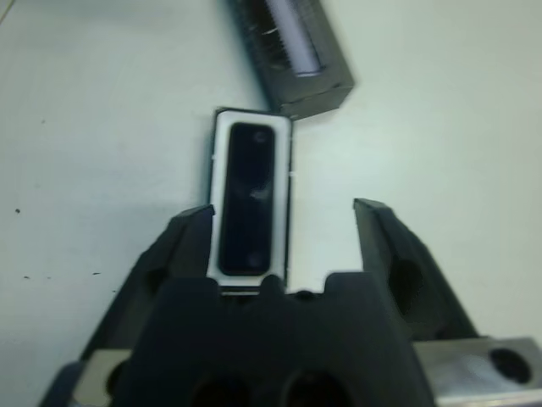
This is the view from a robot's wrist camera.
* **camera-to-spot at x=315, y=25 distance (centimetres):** 16.1
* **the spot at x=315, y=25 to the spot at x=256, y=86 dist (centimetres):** 5.3
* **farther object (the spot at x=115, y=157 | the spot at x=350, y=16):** spot at x=350, y=16
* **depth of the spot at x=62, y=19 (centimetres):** 16.0
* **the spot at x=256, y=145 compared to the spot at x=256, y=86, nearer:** spot at x=256, y=145
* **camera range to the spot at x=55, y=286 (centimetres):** 13.9
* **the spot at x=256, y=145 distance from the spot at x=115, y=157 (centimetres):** 8.7
